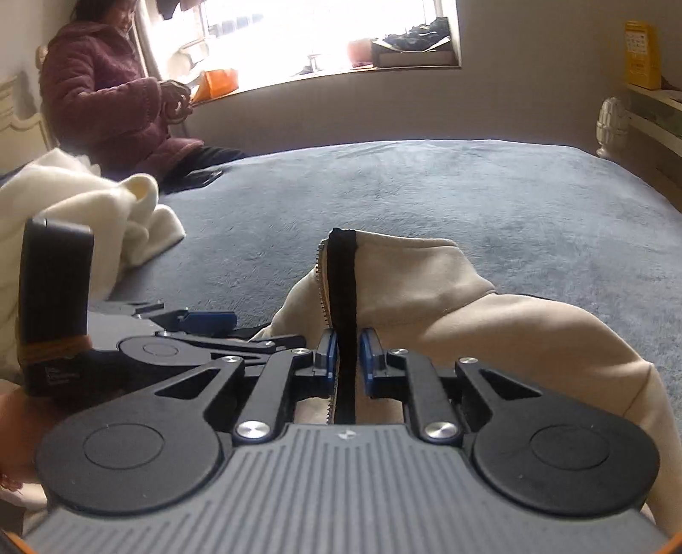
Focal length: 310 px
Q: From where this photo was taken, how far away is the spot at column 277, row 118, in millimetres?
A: 1330 mm
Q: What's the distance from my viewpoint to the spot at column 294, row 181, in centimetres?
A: 52.6 cm
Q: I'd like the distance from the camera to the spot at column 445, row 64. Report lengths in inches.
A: 44.1 in
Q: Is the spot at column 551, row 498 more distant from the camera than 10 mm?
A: yep
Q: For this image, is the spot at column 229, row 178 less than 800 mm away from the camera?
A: yep
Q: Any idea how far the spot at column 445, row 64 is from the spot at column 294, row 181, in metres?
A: 1.054 m
